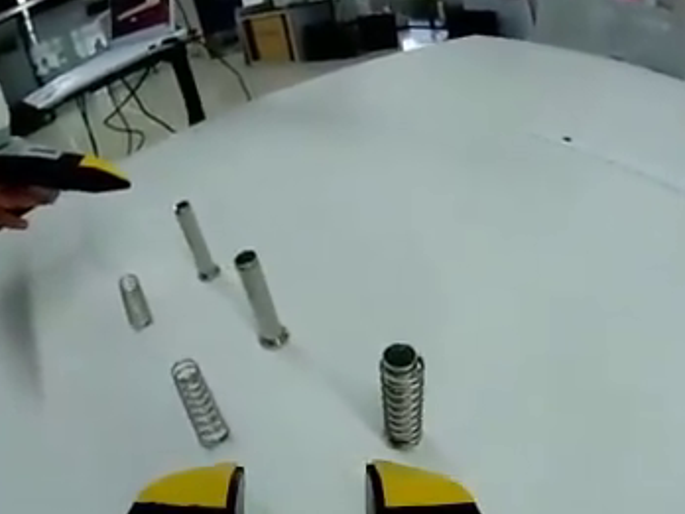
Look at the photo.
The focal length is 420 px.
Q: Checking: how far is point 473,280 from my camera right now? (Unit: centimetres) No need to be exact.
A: Roughly 24 cm from the viewpoint.
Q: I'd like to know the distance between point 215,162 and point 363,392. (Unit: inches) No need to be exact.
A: Close to 14 in.
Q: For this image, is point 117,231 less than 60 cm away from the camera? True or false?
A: true
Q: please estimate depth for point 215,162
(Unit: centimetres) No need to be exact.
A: It's about 46 cm away.
